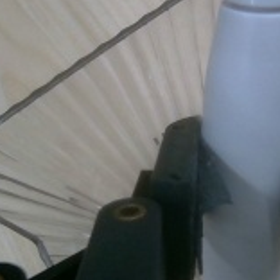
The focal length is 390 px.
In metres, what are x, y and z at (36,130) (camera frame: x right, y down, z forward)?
(-0.052, -0.005, 0.214)

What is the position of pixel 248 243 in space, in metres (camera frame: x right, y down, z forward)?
(0.026, 0.025, 0.091)

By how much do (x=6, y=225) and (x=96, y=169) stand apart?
1.93 inches

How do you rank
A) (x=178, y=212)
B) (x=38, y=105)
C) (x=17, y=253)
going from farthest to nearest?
(x=38, y=105) → (x=17, y=253) → (x=178, y=212)

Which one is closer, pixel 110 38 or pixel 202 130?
pixel 202 130

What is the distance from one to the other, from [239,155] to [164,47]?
14.3 centimetres

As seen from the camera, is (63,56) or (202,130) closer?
(202,130)

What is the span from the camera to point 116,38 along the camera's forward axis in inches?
8.73

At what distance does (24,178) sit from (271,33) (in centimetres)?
16.4

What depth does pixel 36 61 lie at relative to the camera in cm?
22.8

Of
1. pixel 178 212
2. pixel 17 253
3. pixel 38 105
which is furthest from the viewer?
pixel 38 105

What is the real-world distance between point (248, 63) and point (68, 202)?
144 millimetres

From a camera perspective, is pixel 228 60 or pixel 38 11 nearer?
pixel 228 60

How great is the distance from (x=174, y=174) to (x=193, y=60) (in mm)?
145

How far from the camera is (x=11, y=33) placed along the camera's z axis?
0.236 meters

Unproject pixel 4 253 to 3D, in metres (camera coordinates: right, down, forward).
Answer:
(-0.062, 0.053, 0.199)

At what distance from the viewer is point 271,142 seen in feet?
0.263

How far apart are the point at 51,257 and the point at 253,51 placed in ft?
0.503

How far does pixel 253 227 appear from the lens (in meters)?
0.089

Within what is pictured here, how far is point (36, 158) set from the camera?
0.210 m

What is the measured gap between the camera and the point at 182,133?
0.093 meters

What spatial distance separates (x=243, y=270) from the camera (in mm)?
95

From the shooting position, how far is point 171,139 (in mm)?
90
